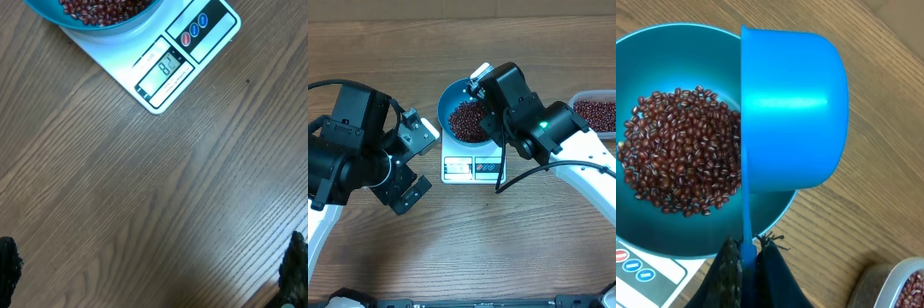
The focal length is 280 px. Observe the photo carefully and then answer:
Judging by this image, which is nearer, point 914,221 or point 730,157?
point 730,157

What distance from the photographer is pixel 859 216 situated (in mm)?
350

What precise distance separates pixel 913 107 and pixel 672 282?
38.6 centimetres

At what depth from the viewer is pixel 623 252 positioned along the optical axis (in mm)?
237

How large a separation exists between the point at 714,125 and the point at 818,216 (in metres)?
0.164

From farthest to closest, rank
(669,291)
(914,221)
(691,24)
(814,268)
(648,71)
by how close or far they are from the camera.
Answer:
1. (914,221)
2. (814,268)
3. (669,291)
4. (648,71)
5. (691,24)

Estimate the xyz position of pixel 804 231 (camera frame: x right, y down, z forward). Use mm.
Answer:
(39, 89, 320)

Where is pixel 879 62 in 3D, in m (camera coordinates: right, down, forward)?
(0.155, -0.132, 0.402)

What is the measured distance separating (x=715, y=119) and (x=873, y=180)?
0.225m

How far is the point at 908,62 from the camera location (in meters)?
0.422

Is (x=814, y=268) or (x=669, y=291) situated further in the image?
(x=814, y=268)

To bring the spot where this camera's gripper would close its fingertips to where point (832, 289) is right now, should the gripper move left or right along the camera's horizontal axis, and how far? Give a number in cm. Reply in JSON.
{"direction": "right", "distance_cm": 7.5}

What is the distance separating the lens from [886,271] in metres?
0.296

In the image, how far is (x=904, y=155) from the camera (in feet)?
1.284

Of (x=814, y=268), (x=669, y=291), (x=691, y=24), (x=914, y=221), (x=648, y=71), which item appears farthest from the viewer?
(x=914, y=221)

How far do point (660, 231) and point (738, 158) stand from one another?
3.69 inches

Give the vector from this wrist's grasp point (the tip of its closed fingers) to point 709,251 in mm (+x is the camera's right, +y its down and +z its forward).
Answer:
(-37, 32, 93)

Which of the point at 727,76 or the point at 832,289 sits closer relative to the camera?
the point at 727,76

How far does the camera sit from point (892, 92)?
40.2cm

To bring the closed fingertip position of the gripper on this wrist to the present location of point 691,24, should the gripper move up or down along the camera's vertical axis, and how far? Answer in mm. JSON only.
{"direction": "up", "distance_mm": 130}

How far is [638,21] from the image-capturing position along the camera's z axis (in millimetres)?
291

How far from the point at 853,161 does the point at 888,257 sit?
129 mm

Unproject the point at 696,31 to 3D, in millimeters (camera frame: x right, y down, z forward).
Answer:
(-55, -93, 206)

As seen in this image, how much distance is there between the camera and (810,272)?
1.034ft

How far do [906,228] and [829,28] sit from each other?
0.286m

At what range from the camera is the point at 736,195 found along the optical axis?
257 millimetres

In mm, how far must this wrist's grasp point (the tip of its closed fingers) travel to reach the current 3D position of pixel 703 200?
160
